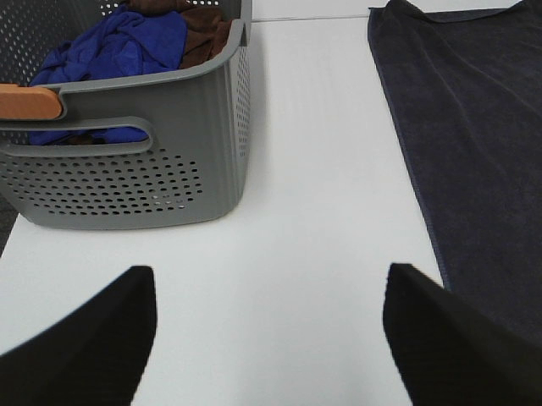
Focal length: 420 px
Input: Which of point (x=69, y=195) and point (x=480, y=365) is at the greater distance from the camera?
Output: point (x=69, y=195)
Input: Which of point (x=201, y=59) and point (x=147, y=202) is at the greater distance from the camera?
Output: point (x=201, y=59)
Input: Which of point (x=522, y=280) and point (x=235, y=35) is at the greater distance from the camera?
Output: point (x=522, y=280)
Input: Less than 30 in from the camera: is that where the grey perforated basket at (x=135, y=160) is?
Output: yes
Input: Depth reading at point (x=385, y=394)? In inches, please.
Output: About 12.9 in from the camera.
Input: Measure the straight-line distance from the grey perforated basket at (x=135, y=160) to point (x=235, y=35). In inches, please.
Output: Looks like 5.0 in.
